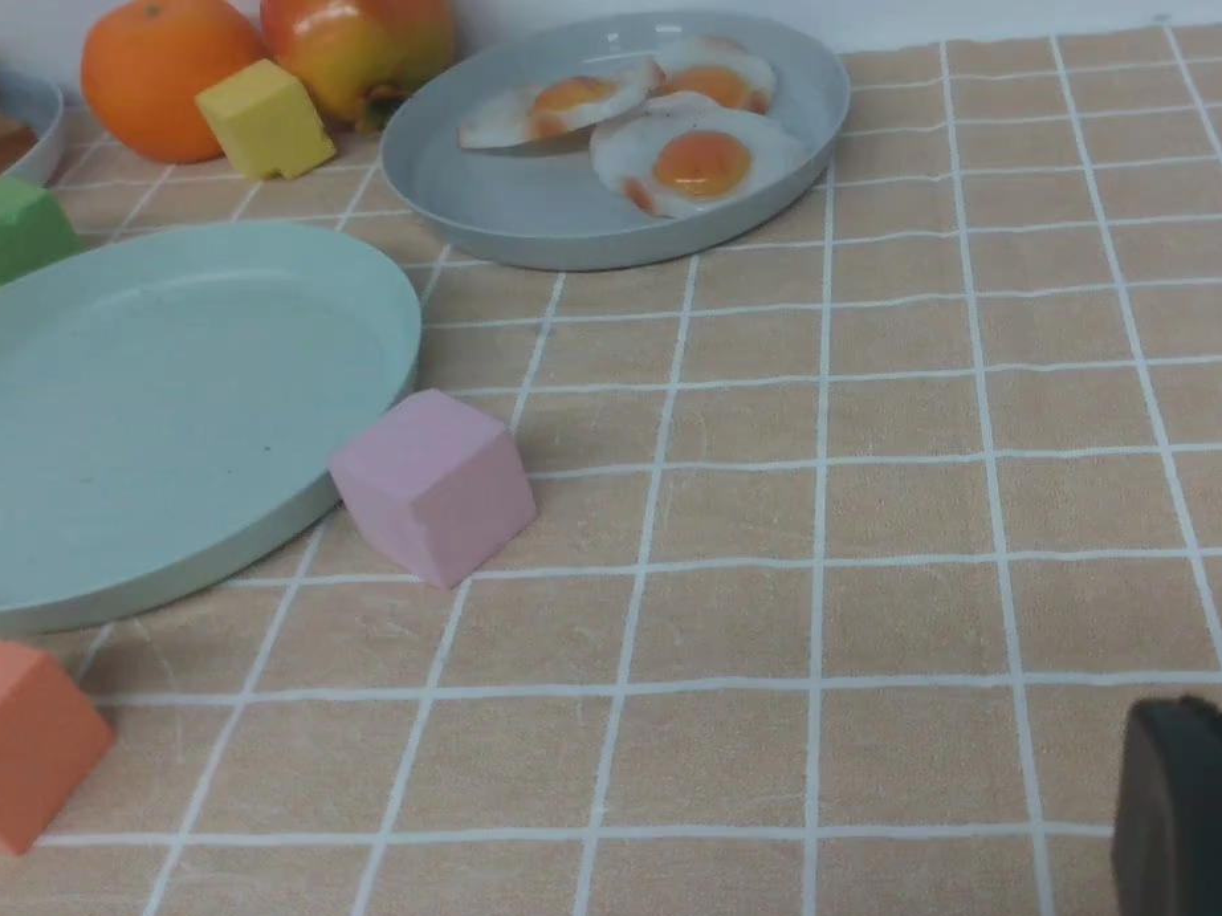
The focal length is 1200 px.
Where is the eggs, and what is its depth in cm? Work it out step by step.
Position in the image: (699, 163)
Edge pixels: (600, 182), (773, 122)
Apparent size = sqrt((773 - 600)^2 + (182 - 122)^2) = 183 px
Physical size: about 7.3 cm
Depth = focal length * physical size / apparent size = 1200 * 7.3 / 183 = 47.9 cm
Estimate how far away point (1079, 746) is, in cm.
27.1
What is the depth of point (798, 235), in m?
0.437
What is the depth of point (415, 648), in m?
0.312
